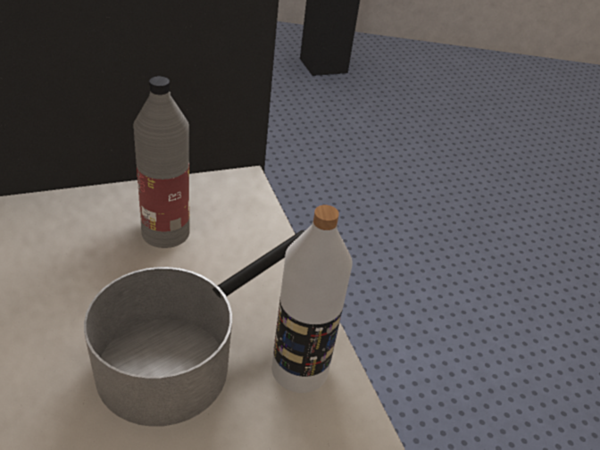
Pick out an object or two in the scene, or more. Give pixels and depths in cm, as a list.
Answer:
- pot [164, 340]: 98.1 cm
- bottle [311, 304]: 81.5 cm

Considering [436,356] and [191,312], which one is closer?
[191,312]

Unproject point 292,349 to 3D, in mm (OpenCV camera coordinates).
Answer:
(-11, 174, 882)

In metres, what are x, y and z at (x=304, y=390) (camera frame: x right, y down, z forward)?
(0.007, 0.245, 0.936)

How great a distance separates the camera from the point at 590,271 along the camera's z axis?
2646mm

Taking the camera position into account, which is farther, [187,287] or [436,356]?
[436,356]

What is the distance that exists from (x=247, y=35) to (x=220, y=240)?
382mm

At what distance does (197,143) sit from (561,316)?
1745 millimetres

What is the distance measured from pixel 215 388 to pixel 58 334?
27.3 centimetres

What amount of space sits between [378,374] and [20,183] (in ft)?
4.44

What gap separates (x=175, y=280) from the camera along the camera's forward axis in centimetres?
96.0

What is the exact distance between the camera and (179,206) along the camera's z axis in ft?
3.60

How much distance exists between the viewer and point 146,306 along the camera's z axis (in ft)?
3.23

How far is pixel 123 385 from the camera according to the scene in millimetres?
815

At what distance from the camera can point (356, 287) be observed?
2.43m

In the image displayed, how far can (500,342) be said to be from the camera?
2.30 metres

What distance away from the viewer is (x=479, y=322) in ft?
7.74

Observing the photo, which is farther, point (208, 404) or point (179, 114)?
point (179, 114)
